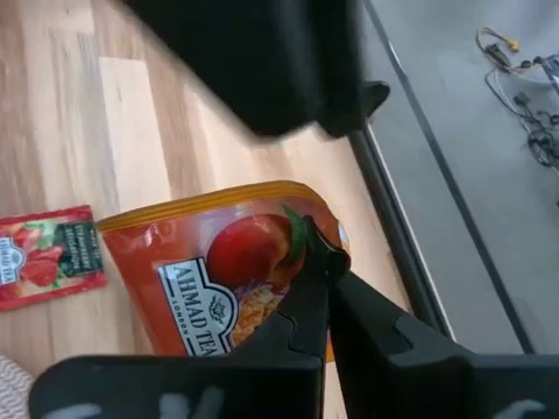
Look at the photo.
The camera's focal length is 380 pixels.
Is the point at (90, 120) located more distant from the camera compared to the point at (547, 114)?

No.

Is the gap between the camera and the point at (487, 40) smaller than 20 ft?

Yes.

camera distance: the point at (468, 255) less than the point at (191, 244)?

No.

